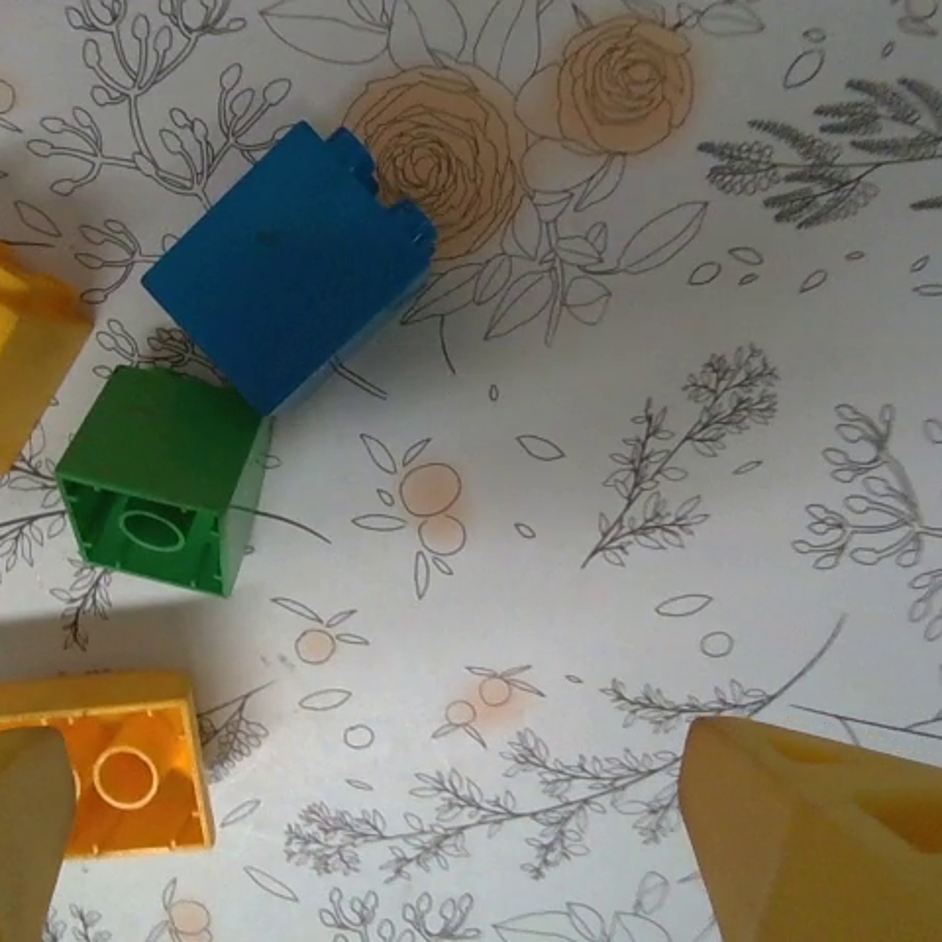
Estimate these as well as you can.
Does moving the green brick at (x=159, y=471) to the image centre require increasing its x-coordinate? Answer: yes
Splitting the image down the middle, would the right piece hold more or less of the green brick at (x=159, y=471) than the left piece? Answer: less
